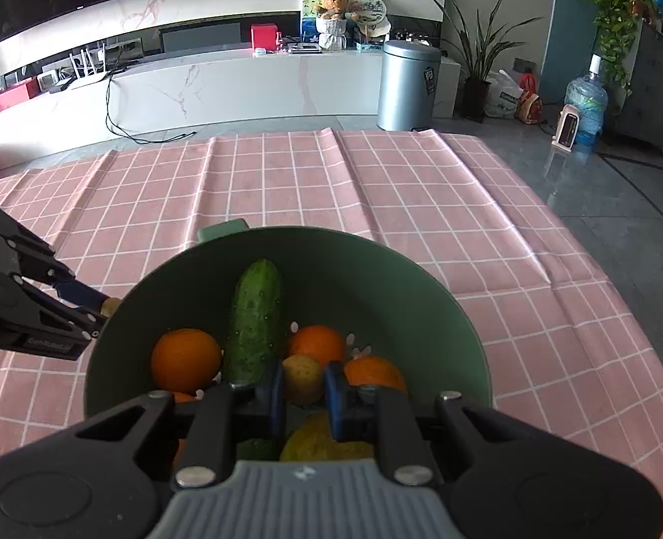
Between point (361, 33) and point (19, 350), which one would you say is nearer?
point (19, 350)

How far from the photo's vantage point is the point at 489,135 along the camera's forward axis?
166.7cm

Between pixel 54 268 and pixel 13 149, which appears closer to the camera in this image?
pixel 54 268

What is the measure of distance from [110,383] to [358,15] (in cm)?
185.1

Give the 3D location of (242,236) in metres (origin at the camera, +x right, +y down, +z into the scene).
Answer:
(-0.055, -0.021, 0.228)

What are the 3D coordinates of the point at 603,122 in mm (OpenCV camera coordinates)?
(1829, -984, 1837)

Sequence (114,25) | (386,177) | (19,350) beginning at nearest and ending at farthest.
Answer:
1. (19,350)
2. (386,177)
3. (114,25)

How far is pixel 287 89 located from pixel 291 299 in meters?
1.531

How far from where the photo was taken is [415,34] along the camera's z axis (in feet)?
5.338

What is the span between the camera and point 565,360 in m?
0.262

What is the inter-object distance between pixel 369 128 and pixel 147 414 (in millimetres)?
1654

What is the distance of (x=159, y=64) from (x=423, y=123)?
1.227 m

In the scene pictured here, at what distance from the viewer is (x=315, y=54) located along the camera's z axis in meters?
1.445

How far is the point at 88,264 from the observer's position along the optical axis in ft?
1.032

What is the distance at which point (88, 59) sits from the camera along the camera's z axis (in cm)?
132.7

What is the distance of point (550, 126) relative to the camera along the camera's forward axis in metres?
1.855

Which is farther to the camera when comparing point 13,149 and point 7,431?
point 13,149

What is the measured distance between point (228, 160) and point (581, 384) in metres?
0.470

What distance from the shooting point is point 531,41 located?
1713mm

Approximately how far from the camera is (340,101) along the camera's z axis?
160.9 cm

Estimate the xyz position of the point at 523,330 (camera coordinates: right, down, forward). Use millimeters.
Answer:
(164, 51, 284)

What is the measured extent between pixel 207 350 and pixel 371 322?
10.9 cm

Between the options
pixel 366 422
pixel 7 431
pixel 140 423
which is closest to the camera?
pixel 140 423
